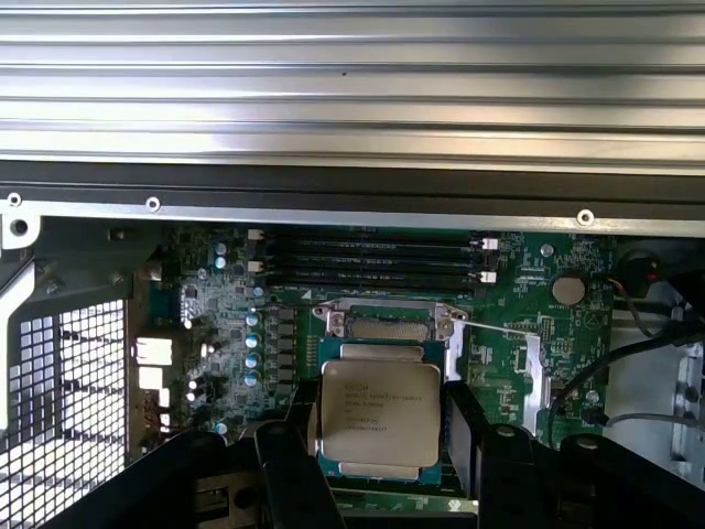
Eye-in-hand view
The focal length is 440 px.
Seen from the camera, the cpu at pixel x=380, y=410 lies at a depth of 5.4 in.
Seen from the camera, point x=437, y=19 lies at a depth of 11.7 in.
Seen from the camera, point x=308, y=94 lies at a depth of 12.1 in.
Seen from the camera, point x=283, y=105 lies at a depth of 12.2 in.
